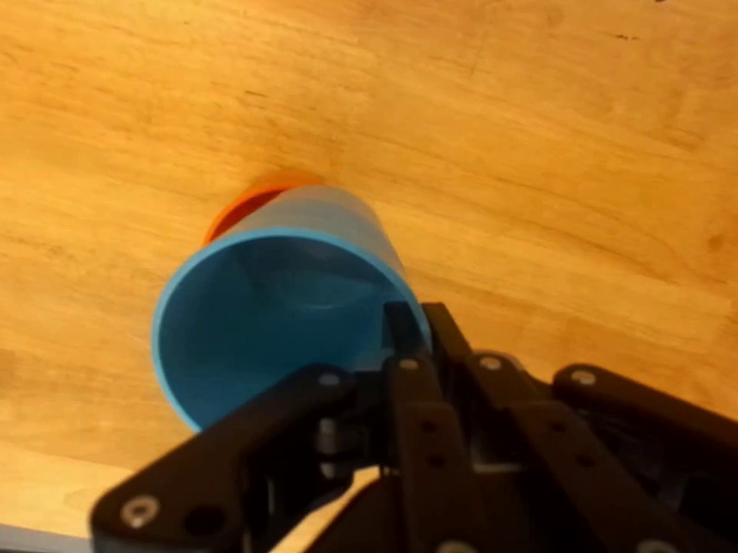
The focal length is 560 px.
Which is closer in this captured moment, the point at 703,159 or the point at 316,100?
the point at 316,100

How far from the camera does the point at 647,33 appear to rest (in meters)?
0.311

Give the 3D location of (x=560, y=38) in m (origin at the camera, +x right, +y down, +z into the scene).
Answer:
(0.100, -0.126, 0.307)

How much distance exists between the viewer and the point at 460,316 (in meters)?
0.363

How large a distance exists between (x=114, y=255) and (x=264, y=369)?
6.91 inches

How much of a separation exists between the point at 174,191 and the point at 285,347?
147 mm

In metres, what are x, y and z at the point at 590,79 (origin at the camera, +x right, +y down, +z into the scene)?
(0.118, -0.107, 0.317)

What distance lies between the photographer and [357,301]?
237 mm

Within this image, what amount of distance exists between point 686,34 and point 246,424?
32.3cm

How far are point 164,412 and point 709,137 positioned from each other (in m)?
0.370

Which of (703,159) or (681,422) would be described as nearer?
(681,422)

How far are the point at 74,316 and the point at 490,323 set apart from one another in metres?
0.261

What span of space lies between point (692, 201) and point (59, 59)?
1.193 ft

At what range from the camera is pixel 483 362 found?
132mm

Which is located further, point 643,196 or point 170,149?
point 643,196

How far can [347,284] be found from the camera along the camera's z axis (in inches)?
9.33

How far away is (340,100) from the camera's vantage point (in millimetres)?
305

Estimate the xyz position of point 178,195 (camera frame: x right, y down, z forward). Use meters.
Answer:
(-0.109, -0.046, 0.315)

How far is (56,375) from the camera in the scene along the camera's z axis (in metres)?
0.349

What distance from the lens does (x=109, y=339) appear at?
0.344 meters

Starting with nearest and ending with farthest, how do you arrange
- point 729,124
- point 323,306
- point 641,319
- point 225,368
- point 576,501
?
point 576,501 < point 225,368 < point 323,306 < point 729,124 < point 641,319

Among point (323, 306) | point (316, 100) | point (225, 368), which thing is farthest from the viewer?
point (316, 100)

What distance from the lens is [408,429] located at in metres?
0.097
